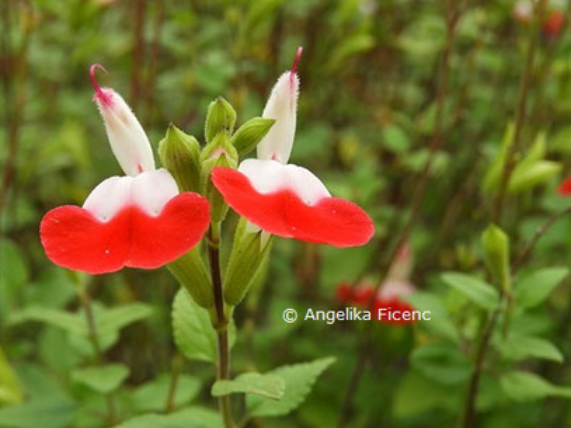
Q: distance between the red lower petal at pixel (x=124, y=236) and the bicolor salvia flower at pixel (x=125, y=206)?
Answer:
0.4 cm
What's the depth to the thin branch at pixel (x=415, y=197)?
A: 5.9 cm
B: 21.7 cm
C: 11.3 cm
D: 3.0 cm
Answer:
B: 21.7 cm
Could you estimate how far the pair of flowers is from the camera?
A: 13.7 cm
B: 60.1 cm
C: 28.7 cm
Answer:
A: 13.7 cm
